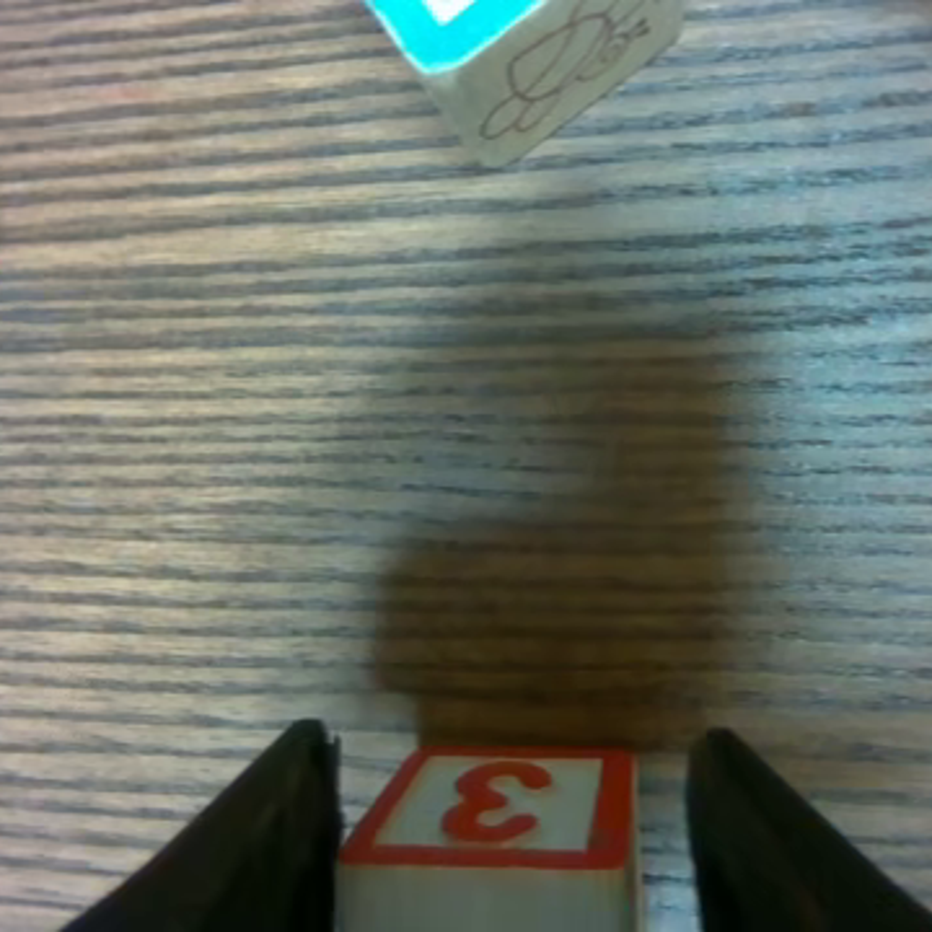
The separation between the fingertips and the small wooden cube at (516, 60) measures 0.076 metres.
